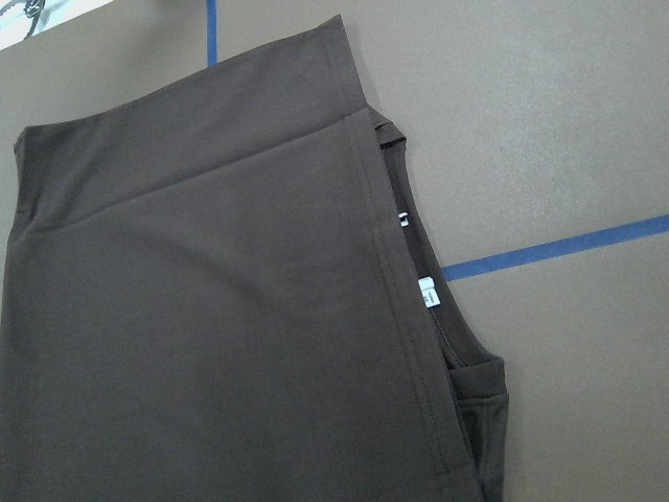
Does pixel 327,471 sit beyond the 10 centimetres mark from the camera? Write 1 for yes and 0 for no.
1
